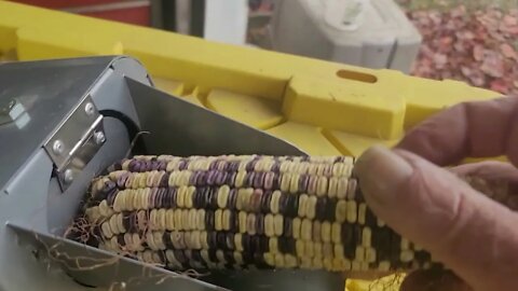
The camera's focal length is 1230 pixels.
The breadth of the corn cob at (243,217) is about 4.5 centimeters.
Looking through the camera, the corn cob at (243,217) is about 48.1 centimeters away.
